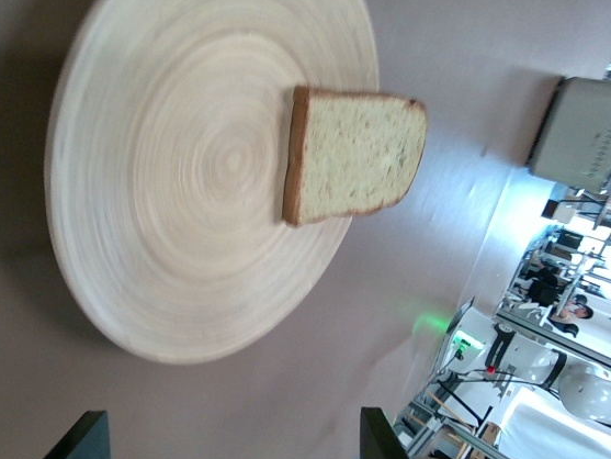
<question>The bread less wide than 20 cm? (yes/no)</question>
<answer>Yes</answer>
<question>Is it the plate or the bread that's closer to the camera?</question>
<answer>The plate, it seems.</answer>
